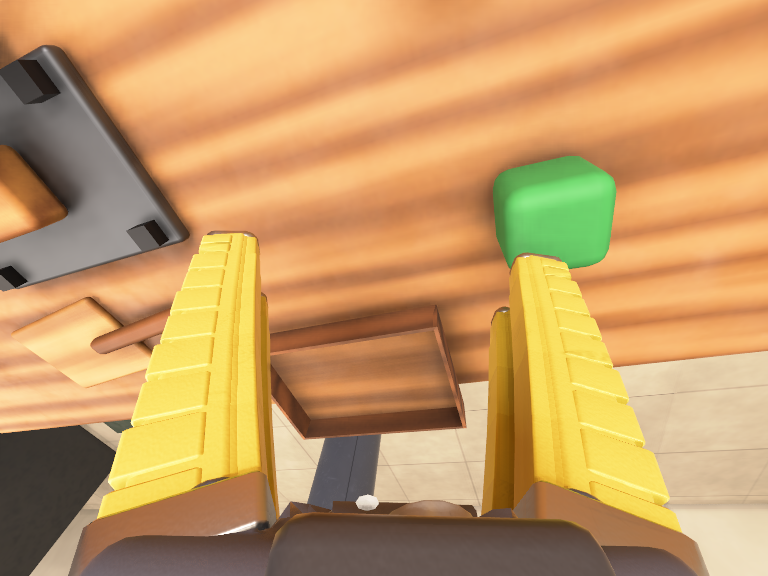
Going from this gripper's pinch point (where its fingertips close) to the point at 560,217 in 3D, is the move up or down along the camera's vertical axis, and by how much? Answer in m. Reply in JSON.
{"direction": "up", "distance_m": 0.032}

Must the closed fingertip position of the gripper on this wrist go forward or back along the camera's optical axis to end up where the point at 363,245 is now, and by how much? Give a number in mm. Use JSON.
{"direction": "forward", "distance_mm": 80}

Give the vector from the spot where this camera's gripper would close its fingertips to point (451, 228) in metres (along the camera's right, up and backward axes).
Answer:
(0.044, 0.038, -0.065)

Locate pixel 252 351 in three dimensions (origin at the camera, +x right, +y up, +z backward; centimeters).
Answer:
(-3.3, -1.6, -7.9)

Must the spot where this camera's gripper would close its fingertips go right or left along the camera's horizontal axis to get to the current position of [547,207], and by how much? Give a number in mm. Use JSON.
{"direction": "right", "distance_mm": 75}

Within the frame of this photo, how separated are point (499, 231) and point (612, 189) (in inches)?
2.18

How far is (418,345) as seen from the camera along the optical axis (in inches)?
10.60

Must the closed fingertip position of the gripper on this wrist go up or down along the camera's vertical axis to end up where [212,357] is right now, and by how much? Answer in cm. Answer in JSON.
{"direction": "down", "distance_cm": 1.8}

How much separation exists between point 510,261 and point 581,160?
61 mm

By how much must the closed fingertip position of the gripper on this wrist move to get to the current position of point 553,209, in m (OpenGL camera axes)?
(0.078, 0.035, -0.001)

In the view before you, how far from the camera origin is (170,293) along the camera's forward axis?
0.27 meters

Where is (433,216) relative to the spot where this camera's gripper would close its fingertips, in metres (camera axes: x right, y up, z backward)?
(0.032, 0.046, -0.062)

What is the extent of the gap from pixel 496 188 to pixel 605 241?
0.06 m

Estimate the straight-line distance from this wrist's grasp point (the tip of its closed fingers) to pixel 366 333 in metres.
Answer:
0.11

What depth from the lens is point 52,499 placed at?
203.3cm

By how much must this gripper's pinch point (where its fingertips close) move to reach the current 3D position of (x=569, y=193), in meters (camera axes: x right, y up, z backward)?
(0.083, 0.042, 0.002)

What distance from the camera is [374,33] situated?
15.8 cm

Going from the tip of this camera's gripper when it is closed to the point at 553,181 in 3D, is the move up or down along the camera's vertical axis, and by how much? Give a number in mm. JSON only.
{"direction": "up", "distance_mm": 49}

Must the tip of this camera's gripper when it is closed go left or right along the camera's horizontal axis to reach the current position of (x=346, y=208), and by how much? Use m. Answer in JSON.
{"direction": "left", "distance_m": 0.026}

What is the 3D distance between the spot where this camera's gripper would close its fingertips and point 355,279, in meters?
0.10
